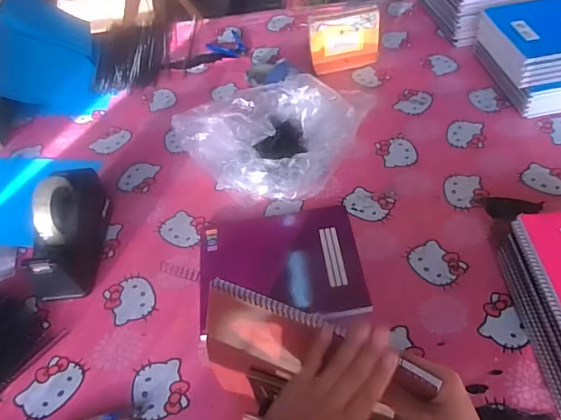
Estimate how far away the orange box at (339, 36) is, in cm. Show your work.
Endpoints: (308, 39), (379, 39)
Physical size ≈ 16.2 cm
Size in the image = 379 - 308 = 71 px
Focal length ≈ 460 px
Distance = focal length × physical size / size in the image = 460 × 16.2 / 71 = 105.0 cm
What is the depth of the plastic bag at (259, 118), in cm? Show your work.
Endpoints: (188, 155), (373, 101)
Physical size ≈ 36.4 cm
Size in the image = √((373 - 188)² + (155 - 101)²) = 193 px
Distance = focal length × physical size / size in the image = 460 × 36.4 / 193 = 86.8 cm
